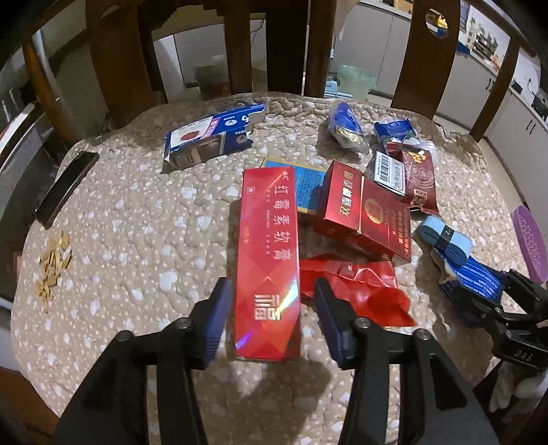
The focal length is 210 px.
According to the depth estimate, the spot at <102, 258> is 16.7 centimeters from the camera.
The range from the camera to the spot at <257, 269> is 12.7 centimeters.
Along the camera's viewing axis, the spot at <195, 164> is 23.3 centimeters out.
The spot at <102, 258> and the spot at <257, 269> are 17.5 centimeters apart.
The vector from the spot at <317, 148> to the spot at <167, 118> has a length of 22.2 centimeters.
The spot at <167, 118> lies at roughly 25.6 centimeters from the camera.
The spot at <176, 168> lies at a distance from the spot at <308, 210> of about 16.9 centimeters.
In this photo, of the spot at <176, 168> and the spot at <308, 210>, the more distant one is the spot at <176, 168>.
